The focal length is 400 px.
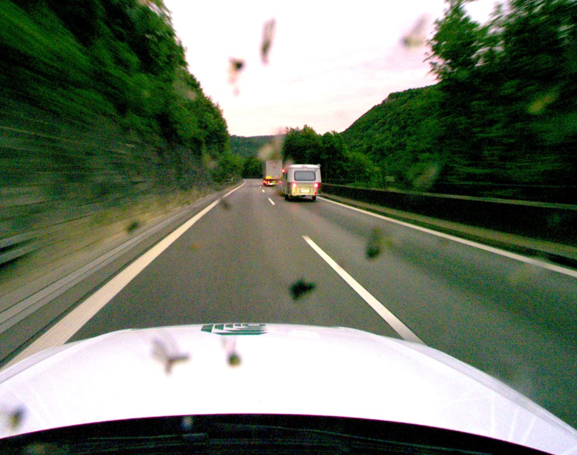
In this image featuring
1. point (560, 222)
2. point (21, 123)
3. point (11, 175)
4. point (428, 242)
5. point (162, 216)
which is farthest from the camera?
point (162, 216)

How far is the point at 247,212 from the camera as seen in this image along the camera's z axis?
16374 millimetres

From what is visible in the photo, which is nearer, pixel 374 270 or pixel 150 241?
pixel 374 270

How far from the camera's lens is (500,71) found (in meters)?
34.1

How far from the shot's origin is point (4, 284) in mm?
4862

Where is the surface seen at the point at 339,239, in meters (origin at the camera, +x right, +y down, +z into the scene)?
(1.14, 0.25, 9.85)

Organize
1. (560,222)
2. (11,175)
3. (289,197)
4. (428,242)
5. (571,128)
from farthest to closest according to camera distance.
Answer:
(289,197)
(571,128)
(428,242)
(560,222)
(11,175)

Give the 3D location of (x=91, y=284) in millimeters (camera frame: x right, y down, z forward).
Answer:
(-2832, 809, 5435)

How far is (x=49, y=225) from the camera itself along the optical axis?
21.3 feet

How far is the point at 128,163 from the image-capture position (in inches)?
496

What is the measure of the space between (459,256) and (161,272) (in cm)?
549

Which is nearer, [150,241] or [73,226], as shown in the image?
[73,226]

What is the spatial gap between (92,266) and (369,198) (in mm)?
15751

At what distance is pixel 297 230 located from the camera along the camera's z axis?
11338 mm

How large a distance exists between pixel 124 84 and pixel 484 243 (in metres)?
13.0

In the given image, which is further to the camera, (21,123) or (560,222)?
(560,222)

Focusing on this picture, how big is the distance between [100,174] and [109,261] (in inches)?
154

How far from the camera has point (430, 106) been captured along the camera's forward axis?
4328cm

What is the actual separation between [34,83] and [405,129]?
45.4m

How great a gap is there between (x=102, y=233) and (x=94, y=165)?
6.76ft

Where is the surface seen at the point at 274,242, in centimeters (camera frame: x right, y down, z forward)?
(-38, 31, 929)

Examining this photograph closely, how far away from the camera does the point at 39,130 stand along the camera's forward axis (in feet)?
23.4

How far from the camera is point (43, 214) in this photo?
632 cm
